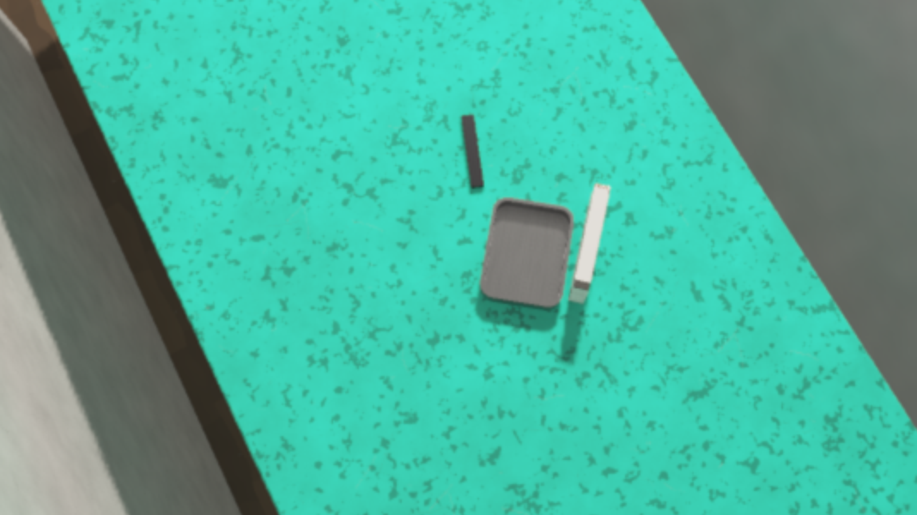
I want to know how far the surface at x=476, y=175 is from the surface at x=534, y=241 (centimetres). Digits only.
9.1
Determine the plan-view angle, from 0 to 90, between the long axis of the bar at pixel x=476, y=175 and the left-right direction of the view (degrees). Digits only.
82
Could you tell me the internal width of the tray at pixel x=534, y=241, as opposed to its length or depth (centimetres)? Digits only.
7.5
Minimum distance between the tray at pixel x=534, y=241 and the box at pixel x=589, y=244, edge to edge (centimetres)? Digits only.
0.7
